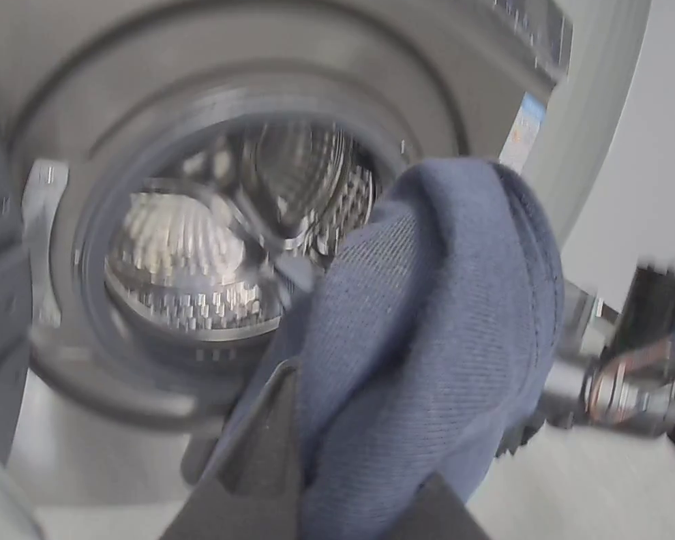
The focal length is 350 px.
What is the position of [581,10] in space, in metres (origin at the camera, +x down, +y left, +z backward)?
(-1.070, -1.140, -1.118)

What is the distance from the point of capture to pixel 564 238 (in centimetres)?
219.1

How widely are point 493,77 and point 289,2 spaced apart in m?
0.223

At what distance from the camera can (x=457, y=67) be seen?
0.271 meters

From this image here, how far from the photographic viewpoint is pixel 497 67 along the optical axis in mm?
294

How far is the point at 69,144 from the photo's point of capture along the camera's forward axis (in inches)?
6.87

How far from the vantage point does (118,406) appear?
0.313 metres

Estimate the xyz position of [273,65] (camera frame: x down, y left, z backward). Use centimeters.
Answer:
(-13.6, 4.4, -20.9)

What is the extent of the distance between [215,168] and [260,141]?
0.082m

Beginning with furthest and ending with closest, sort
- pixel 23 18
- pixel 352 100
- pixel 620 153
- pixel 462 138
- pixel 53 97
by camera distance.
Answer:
pixel 620 153, pixel 462 138, pixel 352 100, pixel 53 97, pixel 23 18

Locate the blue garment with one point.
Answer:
(425,319)

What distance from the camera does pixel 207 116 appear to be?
20.2cm

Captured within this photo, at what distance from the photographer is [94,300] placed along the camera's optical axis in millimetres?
241

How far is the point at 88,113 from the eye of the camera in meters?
0.169

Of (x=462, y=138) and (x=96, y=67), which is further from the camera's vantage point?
(x=462, y=138)

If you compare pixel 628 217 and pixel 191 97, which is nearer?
pixel 191 97

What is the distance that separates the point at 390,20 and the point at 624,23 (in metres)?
2.342

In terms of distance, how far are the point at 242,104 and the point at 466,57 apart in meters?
0.207
